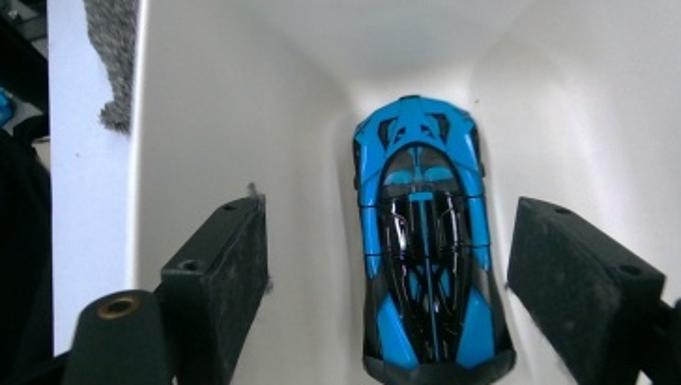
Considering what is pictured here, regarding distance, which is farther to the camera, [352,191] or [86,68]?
[86,68]

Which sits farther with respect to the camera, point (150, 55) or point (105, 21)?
point (105, 21)

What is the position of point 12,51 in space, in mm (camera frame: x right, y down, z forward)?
(-380, -164, 477)

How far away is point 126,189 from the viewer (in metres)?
0.27

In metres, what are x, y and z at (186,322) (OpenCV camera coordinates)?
(-0.026, 0.022, 0.070)

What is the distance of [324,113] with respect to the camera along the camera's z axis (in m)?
0.25

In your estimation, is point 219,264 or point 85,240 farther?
point 85,240

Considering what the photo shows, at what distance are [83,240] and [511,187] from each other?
0.895 ft

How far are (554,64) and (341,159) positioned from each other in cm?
13.7

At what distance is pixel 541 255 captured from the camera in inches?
3.46

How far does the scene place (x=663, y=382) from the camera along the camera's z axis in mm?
64

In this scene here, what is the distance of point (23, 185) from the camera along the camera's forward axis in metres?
0.38

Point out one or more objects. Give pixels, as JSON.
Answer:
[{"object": "white bin", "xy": [197, 109]}]

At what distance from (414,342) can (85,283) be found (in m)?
0.21

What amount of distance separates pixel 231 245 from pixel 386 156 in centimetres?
14.7

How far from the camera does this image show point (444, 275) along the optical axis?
0.622 ft

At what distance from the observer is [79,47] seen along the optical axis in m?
0.31

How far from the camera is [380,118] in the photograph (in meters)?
0.22
